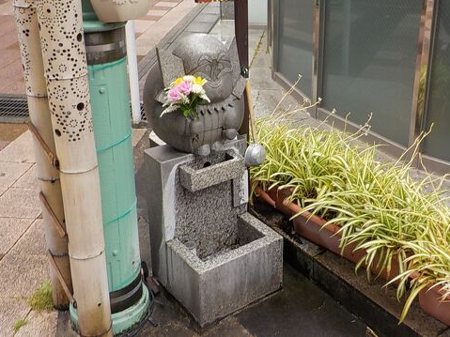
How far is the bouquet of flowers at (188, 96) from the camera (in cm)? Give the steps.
Edge pixels: (161, 98), (209, 98)
Actual size ≈ 29.3 cm
Size in pixels = 209 - 161 = 48 px
Focal length ≈ 590 px
Depth = focal length × actual size / size in pixels = 590 × 29.3 / 48 = 360.1 cm
